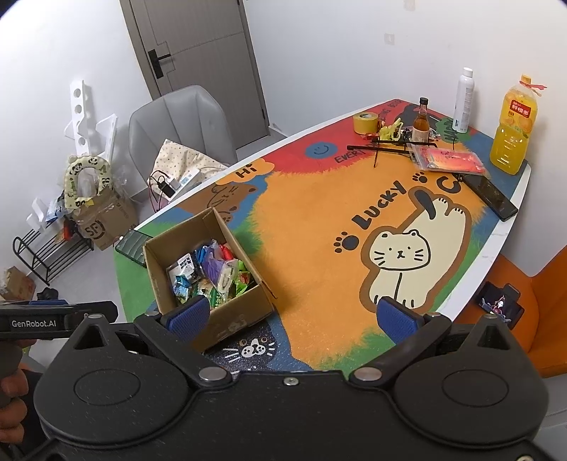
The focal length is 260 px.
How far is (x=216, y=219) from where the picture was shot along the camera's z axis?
0.496m

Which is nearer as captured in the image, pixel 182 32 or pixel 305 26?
pixel 305 26

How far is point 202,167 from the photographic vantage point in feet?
3.695

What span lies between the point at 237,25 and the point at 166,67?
64.7cm

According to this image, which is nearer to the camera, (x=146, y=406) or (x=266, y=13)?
(x=146, y=406)

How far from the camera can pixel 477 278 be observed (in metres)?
0.401

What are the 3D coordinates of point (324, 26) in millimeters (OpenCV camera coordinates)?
(175, -1098, 1074)

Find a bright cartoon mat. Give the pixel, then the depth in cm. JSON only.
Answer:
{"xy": [319, 220], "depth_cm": 55.6}

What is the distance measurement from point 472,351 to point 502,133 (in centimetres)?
77.8

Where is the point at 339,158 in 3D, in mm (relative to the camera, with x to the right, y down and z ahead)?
(132, -206, 697)

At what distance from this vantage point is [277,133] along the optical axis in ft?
7.314

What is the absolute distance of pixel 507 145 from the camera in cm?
52.1

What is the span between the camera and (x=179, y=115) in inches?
42.11

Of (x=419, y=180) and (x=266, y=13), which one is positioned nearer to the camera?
(x=419, y=180)

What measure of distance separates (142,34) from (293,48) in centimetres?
109.1

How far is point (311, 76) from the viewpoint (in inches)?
56.41

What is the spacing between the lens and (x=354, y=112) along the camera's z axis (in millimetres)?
901

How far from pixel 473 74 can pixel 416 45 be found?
0.264m
